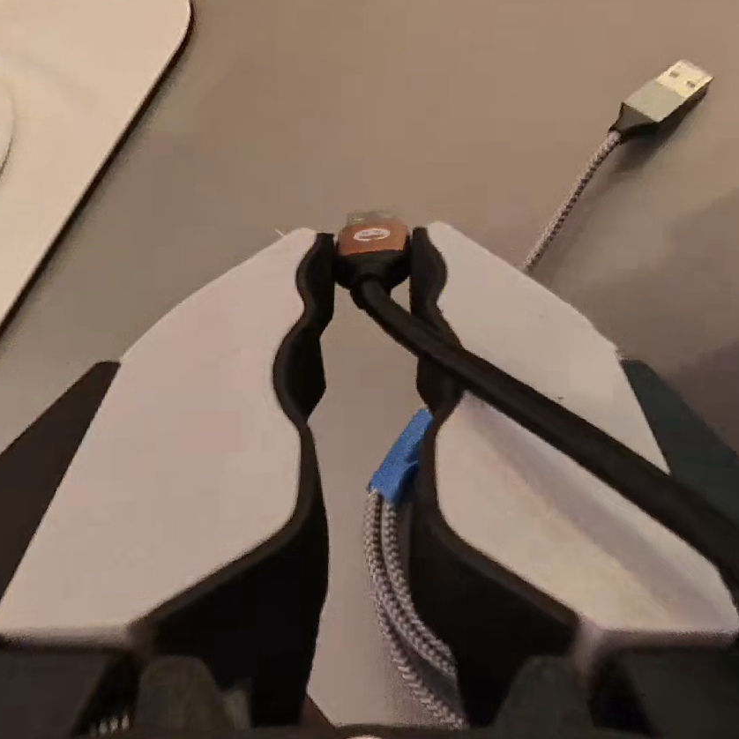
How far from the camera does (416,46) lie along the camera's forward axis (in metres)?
0.240

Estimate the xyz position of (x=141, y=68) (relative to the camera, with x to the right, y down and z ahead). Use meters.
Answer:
(-0.092, -0.121, 0.271)

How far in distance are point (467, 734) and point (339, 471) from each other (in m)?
0.156

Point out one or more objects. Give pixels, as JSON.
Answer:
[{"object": "thick black cable", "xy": [621, 449]}, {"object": "blue tag", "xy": [399, 462]}, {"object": "grey braided USB cable", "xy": [587, 177]}]

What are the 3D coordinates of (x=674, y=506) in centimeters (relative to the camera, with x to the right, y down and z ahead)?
(3.1, 1.3, 7.4)

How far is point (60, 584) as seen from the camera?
0.226 ft

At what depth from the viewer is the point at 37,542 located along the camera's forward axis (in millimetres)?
72

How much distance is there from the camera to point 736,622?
0.066 m

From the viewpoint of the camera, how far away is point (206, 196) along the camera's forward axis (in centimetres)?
25.1

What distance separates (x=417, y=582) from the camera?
0.078 meters

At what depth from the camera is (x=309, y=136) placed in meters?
0.244

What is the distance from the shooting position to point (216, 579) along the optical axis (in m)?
0.069
